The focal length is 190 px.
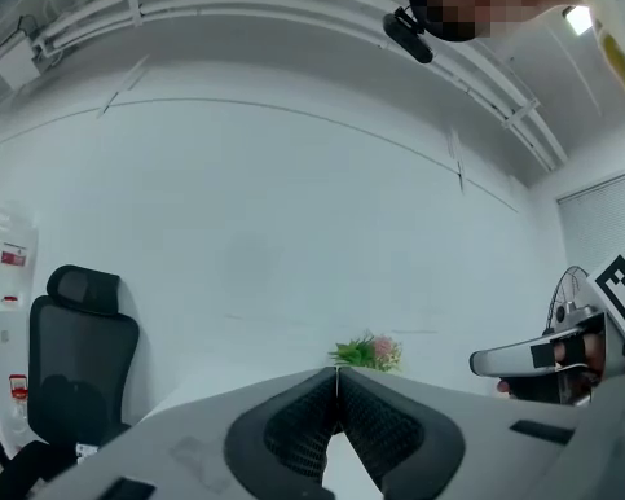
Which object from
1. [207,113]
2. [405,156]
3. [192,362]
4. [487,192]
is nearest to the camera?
[192,362]

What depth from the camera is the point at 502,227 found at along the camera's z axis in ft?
3.842

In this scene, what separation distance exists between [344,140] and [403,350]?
1.131 metres

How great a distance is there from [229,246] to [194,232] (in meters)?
0.163

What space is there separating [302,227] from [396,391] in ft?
2.609

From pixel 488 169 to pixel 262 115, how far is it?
1900 mm

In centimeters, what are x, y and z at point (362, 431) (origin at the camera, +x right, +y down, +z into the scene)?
(2.1, 8.2, 6.4)

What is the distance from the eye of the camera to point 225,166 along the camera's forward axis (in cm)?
85.2

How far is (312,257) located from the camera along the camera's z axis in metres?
0.812

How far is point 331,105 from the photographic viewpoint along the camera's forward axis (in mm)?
1092

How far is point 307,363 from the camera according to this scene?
27.09 inches

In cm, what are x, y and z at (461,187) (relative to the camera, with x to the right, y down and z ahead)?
(104.1, -47.5, 114.9)

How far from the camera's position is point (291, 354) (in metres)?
0.689

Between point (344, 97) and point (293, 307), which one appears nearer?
point (293, 307)

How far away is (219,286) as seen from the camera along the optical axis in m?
0.713

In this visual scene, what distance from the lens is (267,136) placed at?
0.937 meters

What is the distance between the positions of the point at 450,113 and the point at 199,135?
6.919ft

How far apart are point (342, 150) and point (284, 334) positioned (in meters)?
0.945

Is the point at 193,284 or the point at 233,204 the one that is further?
the point at 233,204

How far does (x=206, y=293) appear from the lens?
69.6 cm

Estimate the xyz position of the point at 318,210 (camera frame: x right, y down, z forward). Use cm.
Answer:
(2.8, -17.8, 87.5)

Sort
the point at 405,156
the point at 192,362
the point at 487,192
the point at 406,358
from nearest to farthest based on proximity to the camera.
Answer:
1. the point at 192,362
2. the point at 406,358
3. the point at 405,156
4. the point at 487,192
